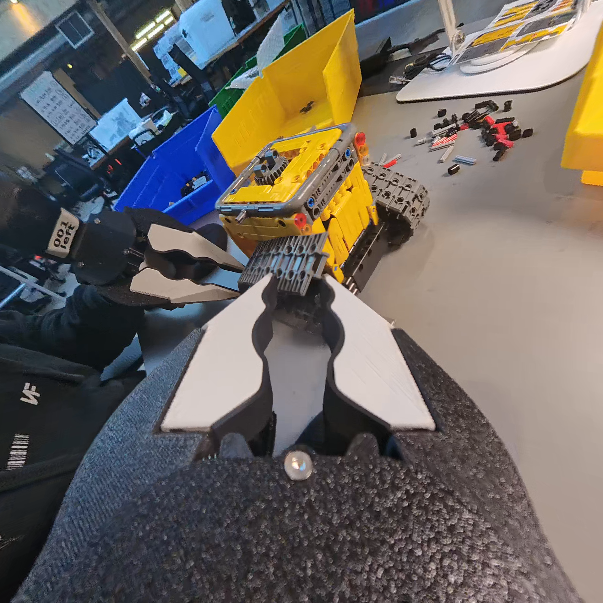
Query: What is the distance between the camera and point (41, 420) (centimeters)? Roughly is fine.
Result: Somewhere near 22 centimeters.
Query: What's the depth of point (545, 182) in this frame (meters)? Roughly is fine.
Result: Approximately 0.21 meters.
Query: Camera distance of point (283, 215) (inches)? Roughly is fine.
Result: About 6 inches.
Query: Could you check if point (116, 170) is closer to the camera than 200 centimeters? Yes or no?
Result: no
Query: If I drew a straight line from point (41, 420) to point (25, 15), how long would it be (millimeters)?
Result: It comes to 7794 millimeters.
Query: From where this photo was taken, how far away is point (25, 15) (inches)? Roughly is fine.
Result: I'd estimate 169 inches.
